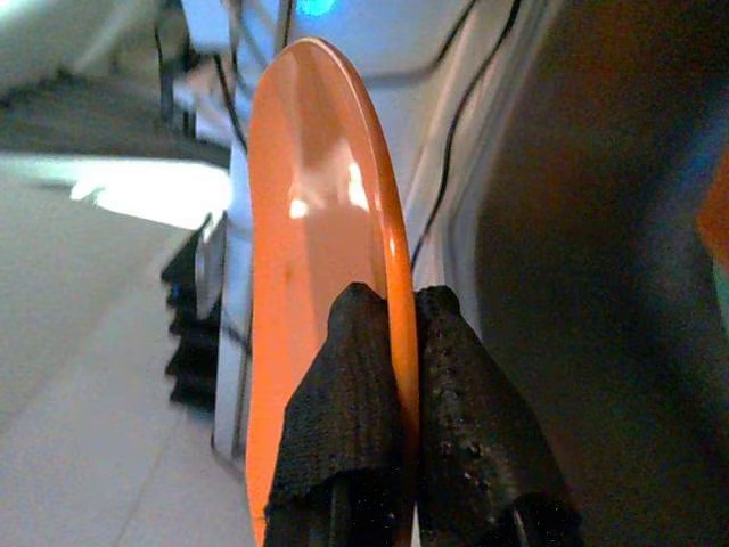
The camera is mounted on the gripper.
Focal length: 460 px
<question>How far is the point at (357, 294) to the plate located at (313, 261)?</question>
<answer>94 millimetres</answer>
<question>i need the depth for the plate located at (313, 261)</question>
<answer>176 millimetres</answer>
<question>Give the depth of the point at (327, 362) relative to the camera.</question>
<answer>70 millimetres</answer>
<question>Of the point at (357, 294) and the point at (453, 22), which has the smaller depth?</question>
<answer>the point at (357, 294)</answer>
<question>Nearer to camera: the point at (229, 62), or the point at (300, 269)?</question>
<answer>the point at (300, 269)</answer>
